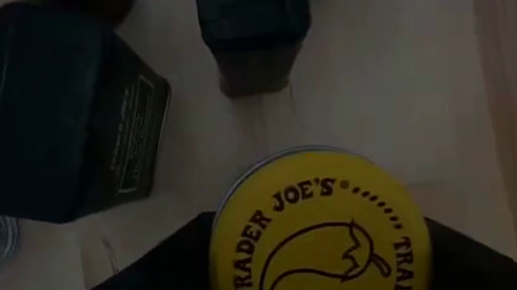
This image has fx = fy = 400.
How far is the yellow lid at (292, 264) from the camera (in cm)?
8.2
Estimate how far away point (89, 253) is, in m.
0.185
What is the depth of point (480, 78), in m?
0.200
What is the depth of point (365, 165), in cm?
8.0
